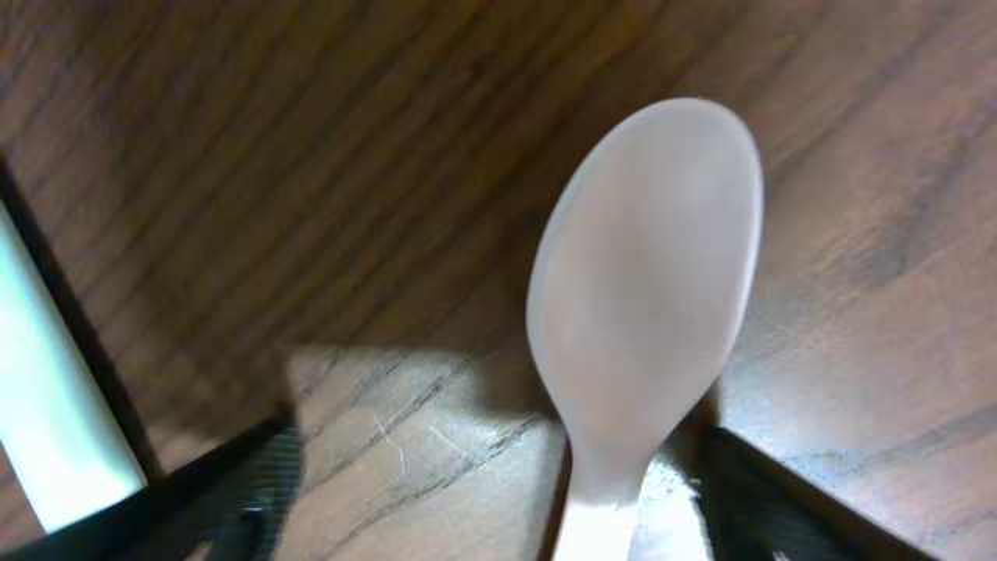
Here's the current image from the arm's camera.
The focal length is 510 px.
### Reading the photo left to right like a line of English text, do you come to the white handle located at 56,388 after or before the photo's centre?
before

### If some code reports x(the white spoon located at 647,296) > x(the white handle located at 56,388) for this photo, which way across the image, right or left, does its x-axis run?
right

